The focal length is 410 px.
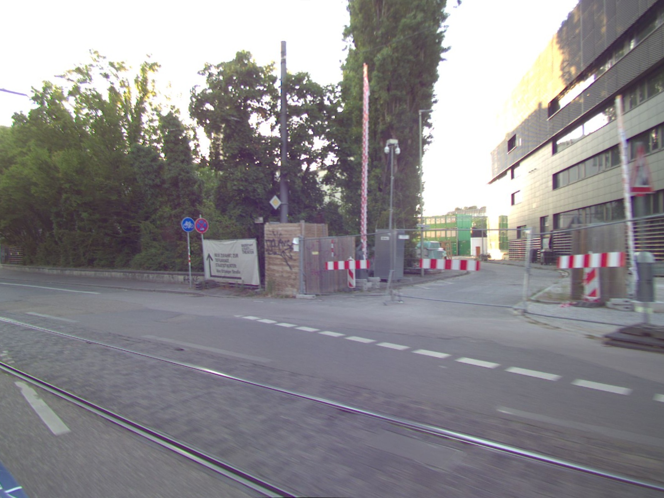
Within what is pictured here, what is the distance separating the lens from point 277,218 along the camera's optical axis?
17.4 m

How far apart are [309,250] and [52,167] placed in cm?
1644

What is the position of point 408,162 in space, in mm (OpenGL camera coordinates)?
(4698, 5214, -26031)

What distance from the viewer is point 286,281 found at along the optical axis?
47.8ft

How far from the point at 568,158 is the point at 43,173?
36.9 metres

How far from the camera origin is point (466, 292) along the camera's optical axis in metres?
15.5

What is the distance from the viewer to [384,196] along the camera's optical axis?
25937 mm

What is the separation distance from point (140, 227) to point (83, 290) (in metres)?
5.01

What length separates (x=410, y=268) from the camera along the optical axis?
24.5 meters

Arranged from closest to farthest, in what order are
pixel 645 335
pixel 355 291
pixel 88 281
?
1. pixel 645 335
2. pixel 355 291
3. pixel 88 281

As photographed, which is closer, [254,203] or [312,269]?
[312,269]

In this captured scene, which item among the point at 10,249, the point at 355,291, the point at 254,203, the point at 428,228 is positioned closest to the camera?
the point at 355,291

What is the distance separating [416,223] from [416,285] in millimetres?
7196

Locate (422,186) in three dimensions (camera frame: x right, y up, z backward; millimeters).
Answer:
(5682, 3830, -26622)

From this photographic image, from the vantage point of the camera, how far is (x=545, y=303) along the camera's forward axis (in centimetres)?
1130

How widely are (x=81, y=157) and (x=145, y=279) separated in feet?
25.6

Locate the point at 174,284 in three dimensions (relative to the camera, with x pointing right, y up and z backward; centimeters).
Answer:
(-781, -172, -2004)

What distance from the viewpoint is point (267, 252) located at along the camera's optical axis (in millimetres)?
17284

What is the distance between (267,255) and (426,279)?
341 inches

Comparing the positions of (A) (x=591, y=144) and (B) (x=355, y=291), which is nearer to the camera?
(B) (x=355, y=291)

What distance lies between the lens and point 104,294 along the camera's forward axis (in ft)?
56.2

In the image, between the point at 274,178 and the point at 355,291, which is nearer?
the point at 355,291

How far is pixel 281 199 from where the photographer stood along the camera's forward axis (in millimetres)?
16856
